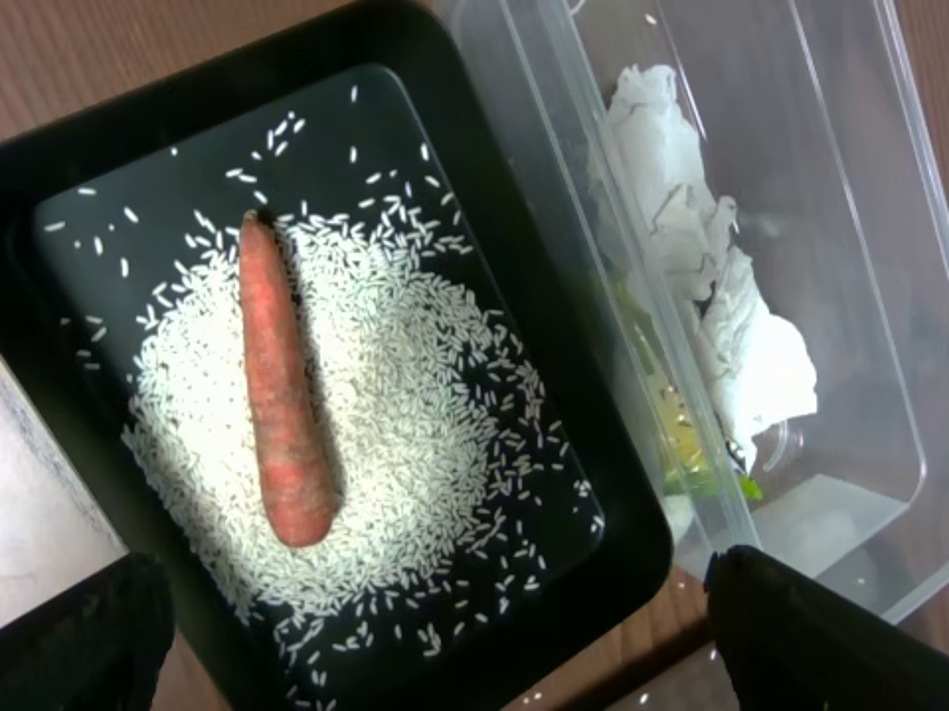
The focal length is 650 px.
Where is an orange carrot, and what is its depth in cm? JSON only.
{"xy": [297, 490], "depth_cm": 24.9}
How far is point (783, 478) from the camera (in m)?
0.344
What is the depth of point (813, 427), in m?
0.338
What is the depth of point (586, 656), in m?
0.322
